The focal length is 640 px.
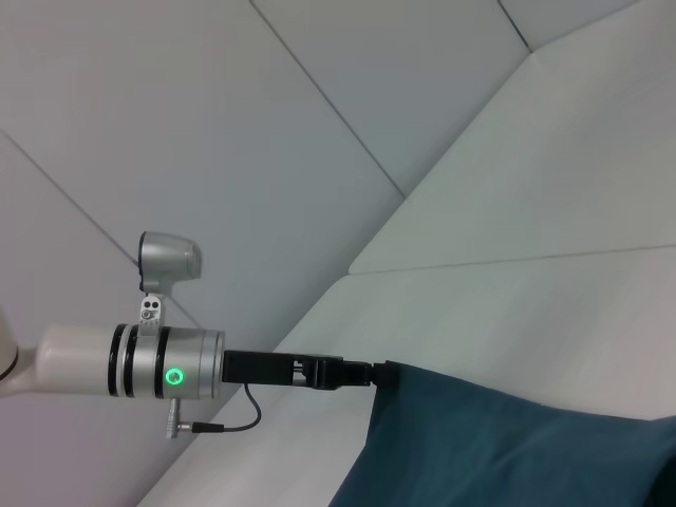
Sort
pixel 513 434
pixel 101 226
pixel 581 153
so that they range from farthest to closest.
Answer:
pixel 101 226 → pixel 581 153 → pixel 513 434

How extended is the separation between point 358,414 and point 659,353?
295 millimetres

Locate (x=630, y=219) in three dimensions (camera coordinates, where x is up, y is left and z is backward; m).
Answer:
(0.034, -0.261, -0.589)

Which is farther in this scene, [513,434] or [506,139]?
[506,139]

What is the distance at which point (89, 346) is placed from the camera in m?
0.499

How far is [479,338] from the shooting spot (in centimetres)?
60.1

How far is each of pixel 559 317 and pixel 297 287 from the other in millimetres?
528

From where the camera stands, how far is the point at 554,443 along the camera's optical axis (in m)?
0.406

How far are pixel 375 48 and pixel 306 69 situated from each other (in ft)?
0.433

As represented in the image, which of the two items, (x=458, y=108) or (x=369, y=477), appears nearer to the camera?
(x=369, y=477)

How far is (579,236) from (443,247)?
8.45 inches

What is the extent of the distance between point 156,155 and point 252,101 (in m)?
0.168

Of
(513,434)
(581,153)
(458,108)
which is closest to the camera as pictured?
(513,434)

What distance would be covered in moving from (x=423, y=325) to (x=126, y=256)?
453 mm

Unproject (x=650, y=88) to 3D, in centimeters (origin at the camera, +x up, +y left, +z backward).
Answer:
(20.0, -36.4, -76.8)

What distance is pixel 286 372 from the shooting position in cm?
55.2

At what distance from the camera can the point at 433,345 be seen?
0.645m

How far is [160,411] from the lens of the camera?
920 mm

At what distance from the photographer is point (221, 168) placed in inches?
37.76

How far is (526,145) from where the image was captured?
0.890 meters

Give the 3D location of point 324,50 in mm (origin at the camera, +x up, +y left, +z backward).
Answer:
(330, 31, -1027)

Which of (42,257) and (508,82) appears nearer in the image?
(42,257)

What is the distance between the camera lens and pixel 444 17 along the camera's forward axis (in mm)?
1125
